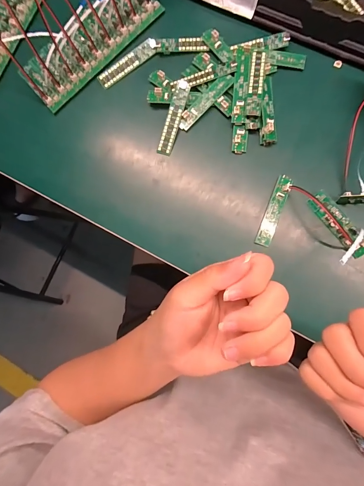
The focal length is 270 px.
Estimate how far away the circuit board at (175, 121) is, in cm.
33.8
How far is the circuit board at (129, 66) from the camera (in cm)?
35.0
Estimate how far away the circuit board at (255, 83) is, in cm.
32.5
